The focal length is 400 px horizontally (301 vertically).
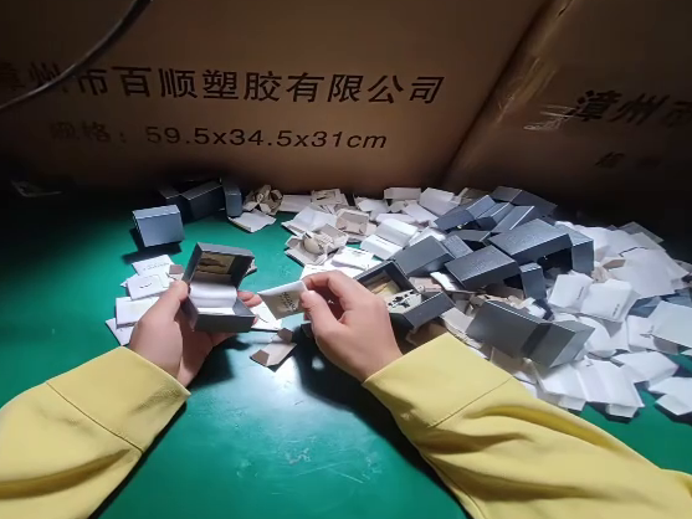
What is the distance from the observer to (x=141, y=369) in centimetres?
24.3

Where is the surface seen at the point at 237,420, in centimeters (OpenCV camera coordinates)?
(-8.4, 16.6, 29.1)

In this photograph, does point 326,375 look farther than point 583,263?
No

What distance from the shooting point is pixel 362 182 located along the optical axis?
0.562 meters

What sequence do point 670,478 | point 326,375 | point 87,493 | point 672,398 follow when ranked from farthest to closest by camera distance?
point 672,398 → point 326,375 → point 670,478 → point 87,493

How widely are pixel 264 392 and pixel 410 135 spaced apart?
1.359ft

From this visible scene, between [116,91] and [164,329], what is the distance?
33.3 centimetres

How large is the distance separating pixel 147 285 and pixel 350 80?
0.343 metres

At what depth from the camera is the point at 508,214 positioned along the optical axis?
46.1 centimetres

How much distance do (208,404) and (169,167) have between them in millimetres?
367

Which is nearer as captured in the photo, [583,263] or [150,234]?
[150,234]

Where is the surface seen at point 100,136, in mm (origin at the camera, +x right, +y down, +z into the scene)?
(-279, -187, 415)

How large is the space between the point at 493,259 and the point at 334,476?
283 millimetres

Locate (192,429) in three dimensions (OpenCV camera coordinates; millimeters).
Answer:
(-115, 171, 277)

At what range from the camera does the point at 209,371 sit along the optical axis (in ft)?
1.051

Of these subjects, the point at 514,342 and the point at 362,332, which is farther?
the point at 514,342

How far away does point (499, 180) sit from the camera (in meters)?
0.554

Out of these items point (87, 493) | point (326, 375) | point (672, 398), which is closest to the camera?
point (87, 493)

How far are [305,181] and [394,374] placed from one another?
35.7cm

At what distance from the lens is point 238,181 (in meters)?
0.502

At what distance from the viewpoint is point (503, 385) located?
299 mm

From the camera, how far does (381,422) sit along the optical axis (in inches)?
12.53

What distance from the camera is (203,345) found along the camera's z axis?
0.313 m
